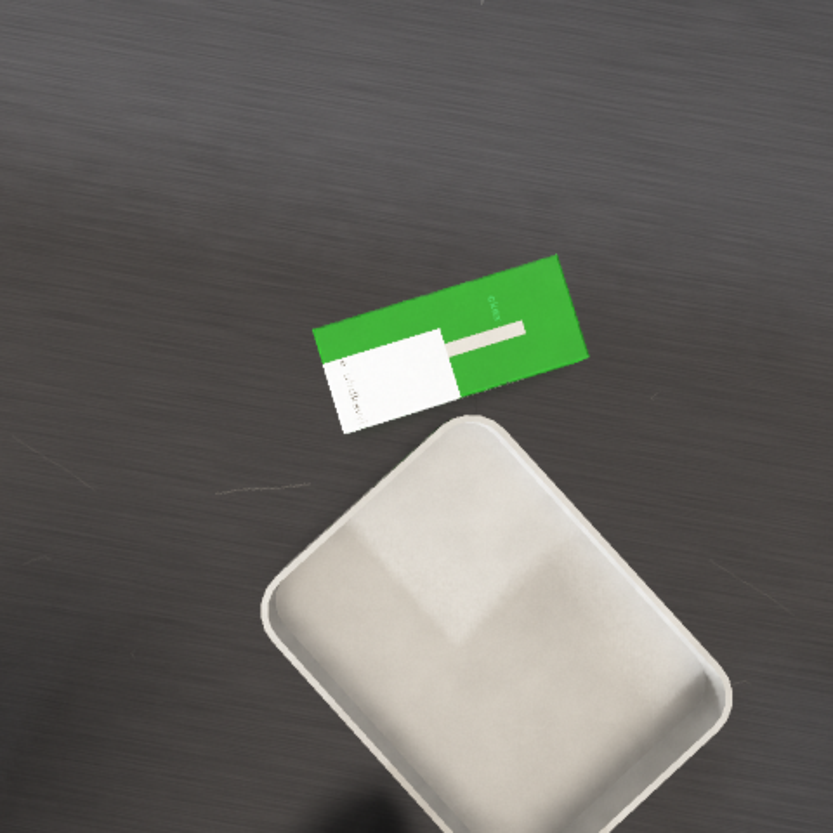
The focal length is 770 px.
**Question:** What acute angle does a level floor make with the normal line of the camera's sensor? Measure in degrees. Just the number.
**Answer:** 88

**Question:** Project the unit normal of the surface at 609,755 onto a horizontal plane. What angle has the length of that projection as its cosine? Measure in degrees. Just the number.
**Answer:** 90

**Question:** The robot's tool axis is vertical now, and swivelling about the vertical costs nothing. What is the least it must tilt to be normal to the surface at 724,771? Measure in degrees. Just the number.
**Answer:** 0

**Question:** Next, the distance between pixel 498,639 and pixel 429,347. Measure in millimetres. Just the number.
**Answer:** 121

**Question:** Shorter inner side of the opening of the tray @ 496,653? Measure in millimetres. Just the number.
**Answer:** 114

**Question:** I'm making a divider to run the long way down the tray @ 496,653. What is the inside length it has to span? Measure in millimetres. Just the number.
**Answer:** 150

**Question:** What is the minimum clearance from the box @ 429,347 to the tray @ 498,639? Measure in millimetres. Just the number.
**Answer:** 7

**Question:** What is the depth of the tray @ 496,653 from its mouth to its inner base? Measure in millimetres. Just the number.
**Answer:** 19

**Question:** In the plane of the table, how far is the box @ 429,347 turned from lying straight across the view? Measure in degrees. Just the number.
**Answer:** 17

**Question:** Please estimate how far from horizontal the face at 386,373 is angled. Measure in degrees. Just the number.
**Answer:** 0

